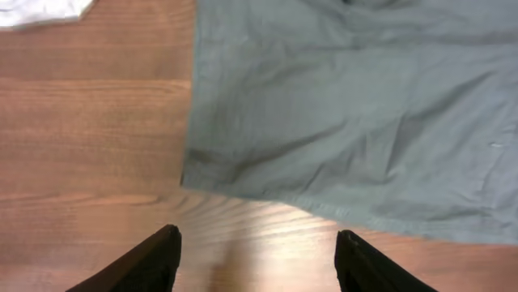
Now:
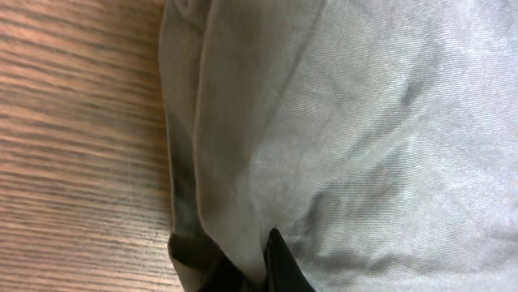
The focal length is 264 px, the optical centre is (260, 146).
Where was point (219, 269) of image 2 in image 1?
on the gripper
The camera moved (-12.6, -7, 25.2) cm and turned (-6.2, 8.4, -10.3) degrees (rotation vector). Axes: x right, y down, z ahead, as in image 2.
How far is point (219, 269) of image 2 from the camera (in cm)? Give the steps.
Match in image 1: it moves with the camera, so can't triangulate
Depth by eye ≈ 6.3 cm
